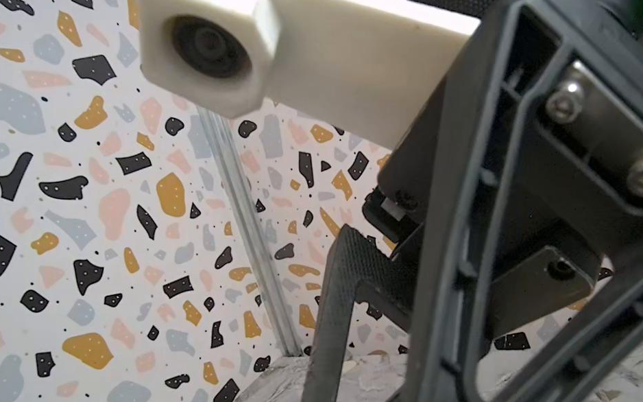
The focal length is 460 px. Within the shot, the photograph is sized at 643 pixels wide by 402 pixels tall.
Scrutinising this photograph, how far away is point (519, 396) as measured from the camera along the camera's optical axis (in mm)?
67

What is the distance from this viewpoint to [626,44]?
98mm

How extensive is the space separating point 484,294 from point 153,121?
0.778m

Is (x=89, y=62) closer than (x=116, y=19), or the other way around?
(x=89, y=62)

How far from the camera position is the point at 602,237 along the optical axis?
90mm

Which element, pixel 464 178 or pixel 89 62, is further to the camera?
pixel 89 62

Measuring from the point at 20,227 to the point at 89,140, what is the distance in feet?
0.471

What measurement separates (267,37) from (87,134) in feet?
2.111

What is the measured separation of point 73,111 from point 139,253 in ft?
0.625

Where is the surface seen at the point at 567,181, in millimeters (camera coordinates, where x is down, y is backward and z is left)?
(-4, -89, -50)

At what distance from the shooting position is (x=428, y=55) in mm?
120

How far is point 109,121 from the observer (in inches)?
28.75

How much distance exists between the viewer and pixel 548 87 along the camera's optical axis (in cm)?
8.4

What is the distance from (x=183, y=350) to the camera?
743 millimetres

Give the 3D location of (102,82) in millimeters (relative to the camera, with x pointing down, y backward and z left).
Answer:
(-145, -737, 295)

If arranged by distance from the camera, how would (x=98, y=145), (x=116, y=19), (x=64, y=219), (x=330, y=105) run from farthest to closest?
1. (x=116, y=19)
2. (x=98, y=145)
3. (x=64, y=219)
4. (x=330, y=105)

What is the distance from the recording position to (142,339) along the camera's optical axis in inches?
27.45

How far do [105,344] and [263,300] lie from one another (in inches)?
12.03

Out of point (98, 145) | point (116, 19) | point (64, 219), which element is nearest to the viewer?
point (64, 219)

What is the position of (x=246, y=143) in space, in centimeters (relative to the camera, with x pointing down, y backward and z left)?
(-8.7, -87.5, 12.4)

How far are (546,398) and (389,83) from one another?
89mm

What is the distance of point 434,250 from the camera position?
0.076 metres

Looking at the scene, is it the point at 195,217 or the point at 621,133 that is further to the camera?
the point at 195,217
